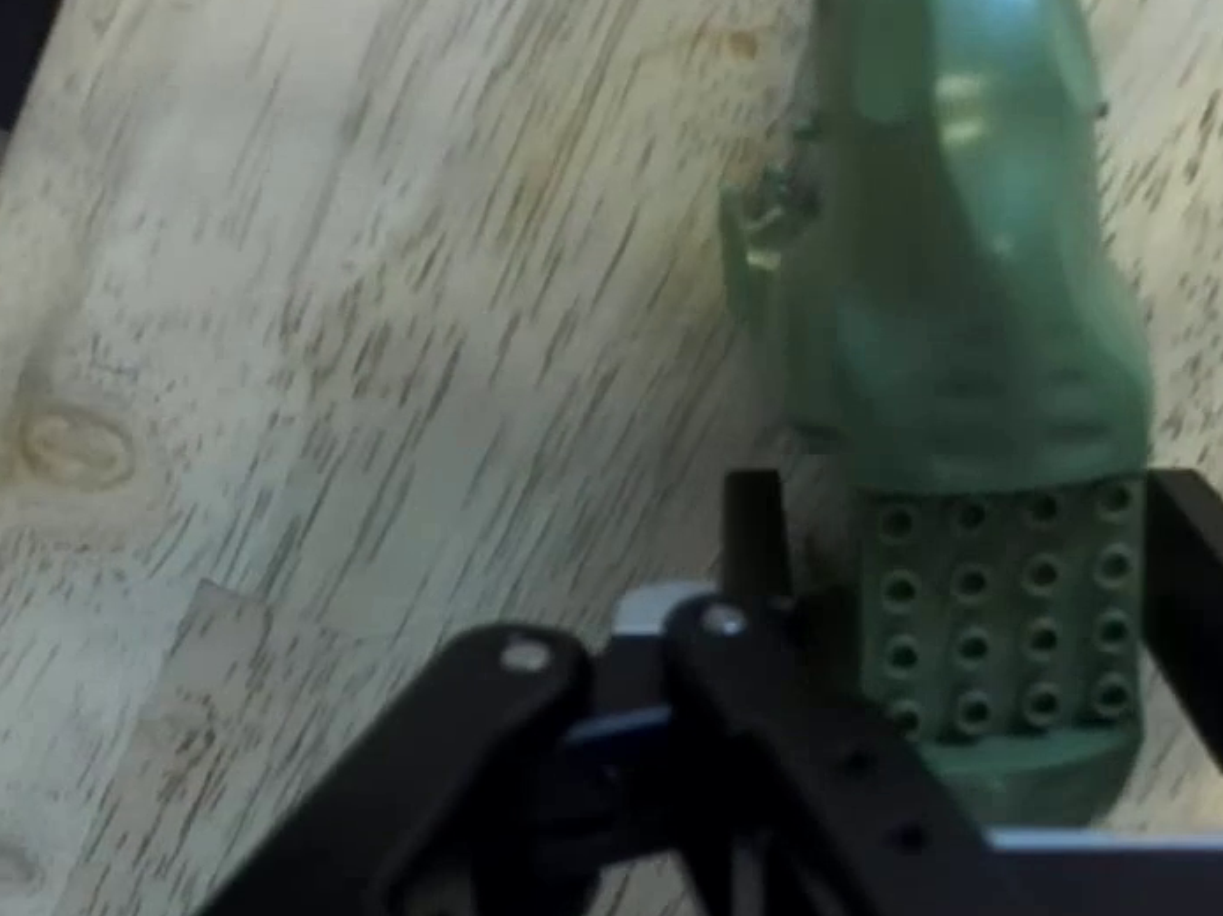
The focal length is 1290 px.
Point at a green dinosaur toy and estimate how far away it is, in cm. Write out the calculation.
Location: (924, 284)
Endpoints: (775, 369), (1136, 306)
Apparent size = √((1136 − 775)² + (369 − 306)²) = 366 px
Real size ≈ 3.9 cm
Depth = focal length × real size / apparent size = 1290 × 3.9 / 366 = 13.7 cm
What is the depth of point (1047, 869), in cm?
9.3
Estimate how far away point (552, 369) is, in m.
0.179
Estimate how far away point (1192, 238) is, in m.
0.184
